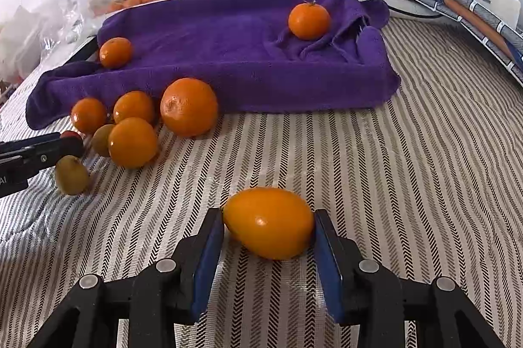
Input: 49 millimeters wide hole, the egg-shaped orange fruit at (268, 223) pass or not
Output: Yep
Input: How far is the yellowish fruit at (71, 175) to the striped herringbone bedcover at (412, 182)?
Output: Roughly 220 millimeters
